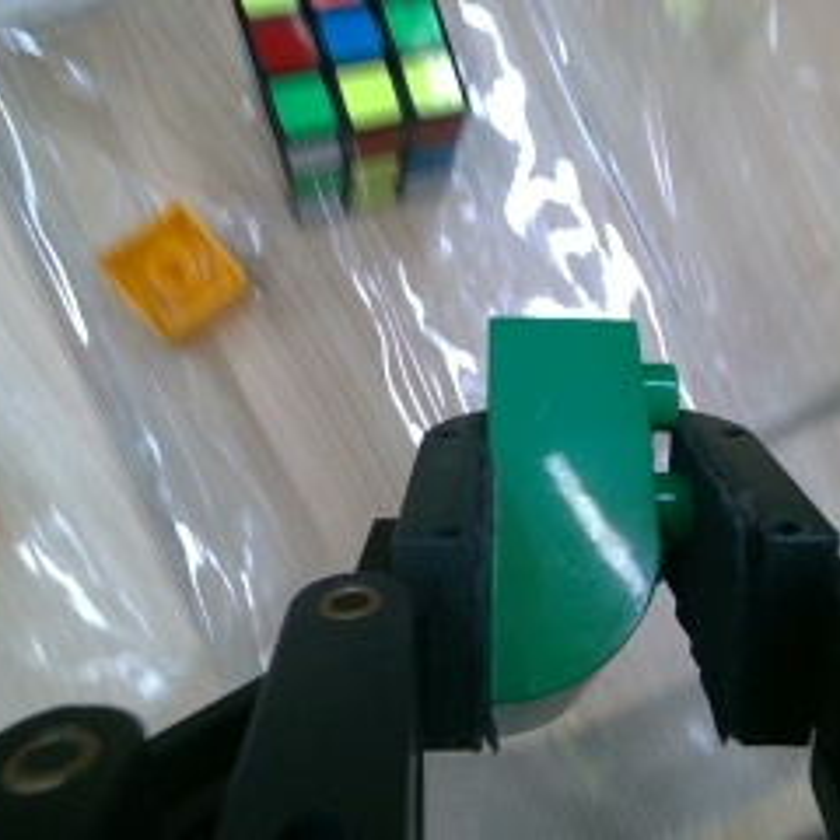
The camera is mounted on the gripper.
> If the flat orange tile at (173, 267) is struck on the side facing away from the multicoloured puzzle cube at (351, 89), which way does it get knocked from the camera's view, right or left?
Right.
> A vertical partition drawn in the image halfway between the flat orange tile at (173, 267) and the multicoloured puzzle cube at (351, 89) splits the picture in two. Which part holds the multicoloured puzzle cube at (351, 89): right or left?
Right.
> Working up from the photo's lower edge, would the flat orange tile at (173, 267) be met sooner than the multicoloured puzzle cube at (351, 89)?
Yes.
